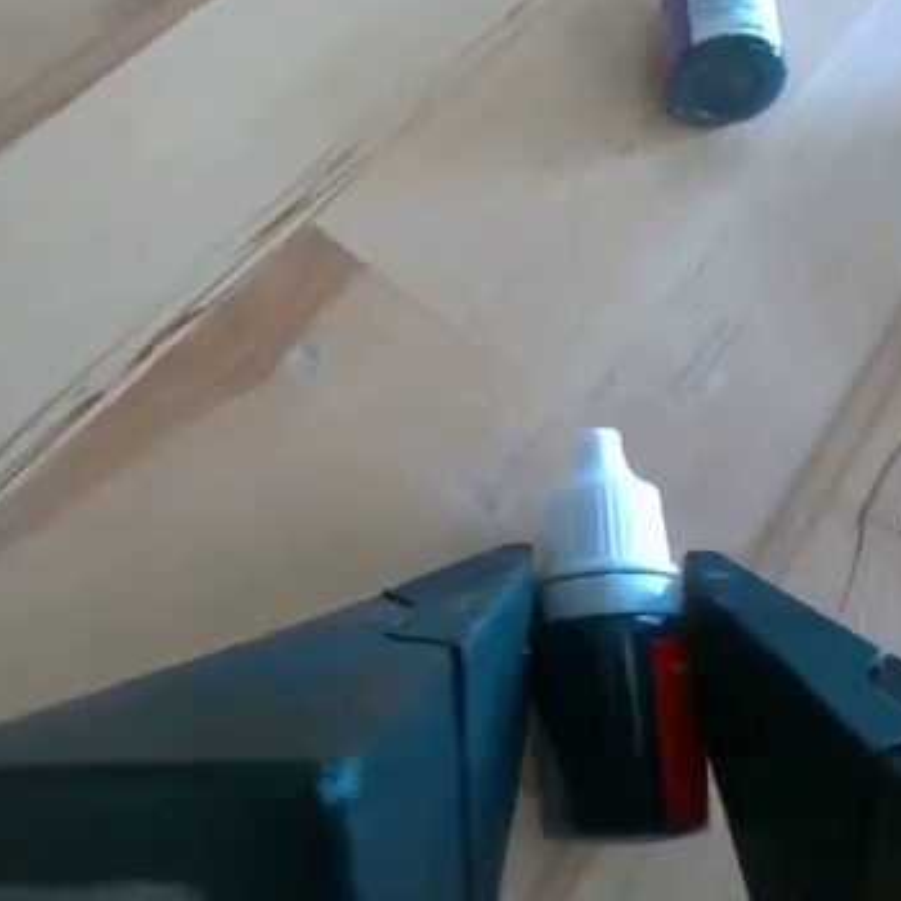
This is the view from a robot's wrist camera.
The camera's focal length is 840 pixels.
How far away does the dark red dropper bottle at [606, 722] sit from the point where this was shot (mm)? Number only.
89
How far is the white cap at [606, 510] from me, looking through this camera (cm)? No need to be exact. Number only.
10
